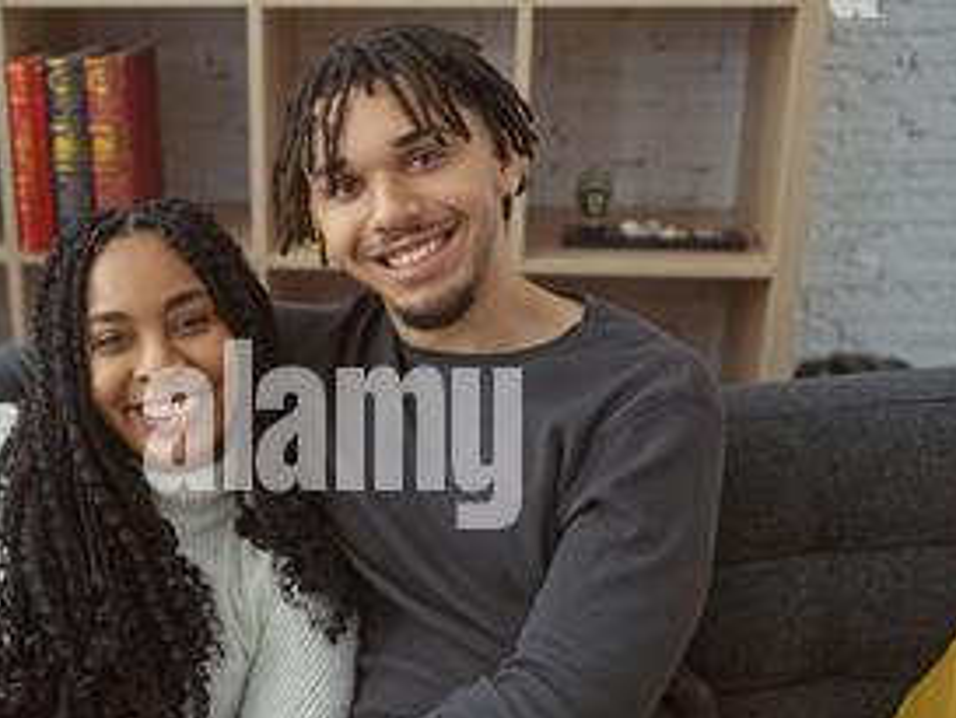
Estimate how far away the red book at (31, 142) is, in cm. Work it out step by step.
Edge pixels: (23, 54), (38, 254)
Real span ≈ 30.6 cm
Apparent span = √((38 − 23)² + (254 − 54)²) = 201 px
Focal length ≈ 1400 px
Depth = focal length × real span / apparent span = 1400 × 30.6 / 201 = 213.1 cm
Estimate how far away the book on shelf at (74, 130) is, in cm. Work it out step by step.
Edge pixels: (70, 52), (70, 230)
Real span ≈ 27.1 cm
Apparent span = 230 − 52 = 178 px
Depth = focal length × real span / apparent span = 1400 × 27.1 / 178 = 213.1 cm
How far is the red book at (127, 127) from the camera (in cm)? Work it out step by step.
Edge pixels: (118, 49), (129, 204)
Real span ≈ 23.9 cm
Apparent span = √((129 − 118)² + (204 − 49)²) = 155 px
Depth = focal length × real span / apparent span = 1400 × 23.9 / 155 = 215.9 cm
